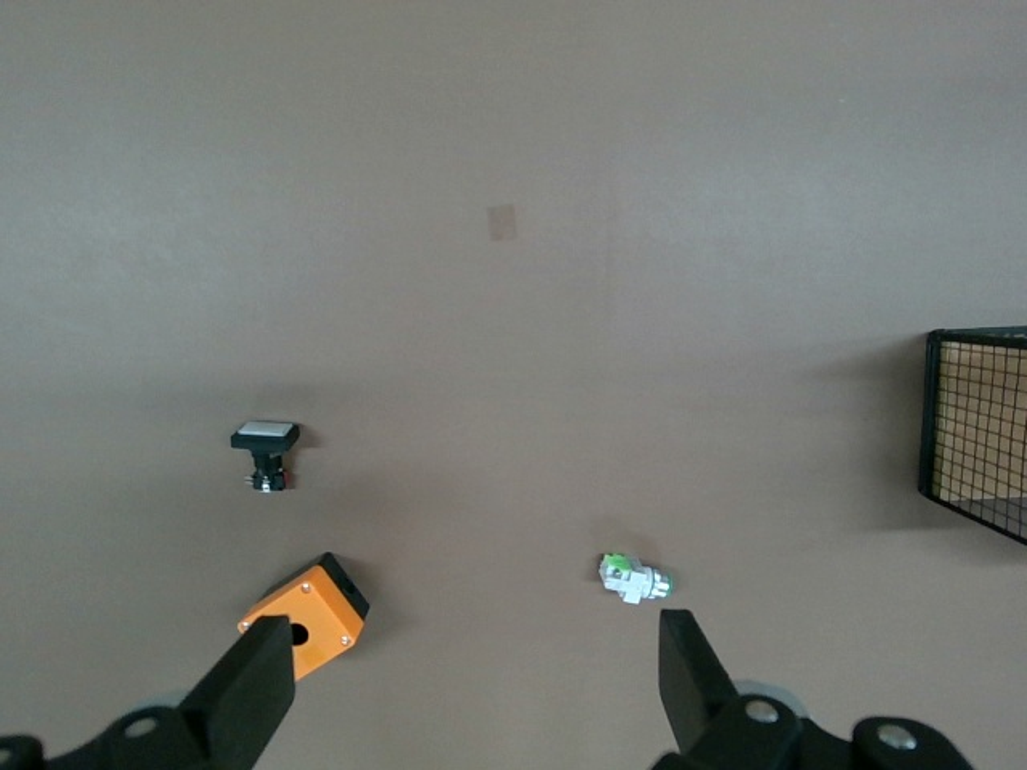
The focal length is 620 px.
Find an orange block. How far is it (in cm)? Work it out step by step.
Location: (318, 597)
Endpoints: (281, 584), (333, 657)
Apparent size = sqrt((333 - 281)^2 + (657 - 584)^2) = 90 px
Physical size ≈ 7.7 cm
Distance from the camera = focal length * physical size / apparent size = 620 * 7.7 / 90 = 53.0 cm
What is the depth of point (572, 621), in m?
0.60
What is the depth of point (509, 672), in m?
0.61
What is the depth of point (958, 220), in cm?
54.9
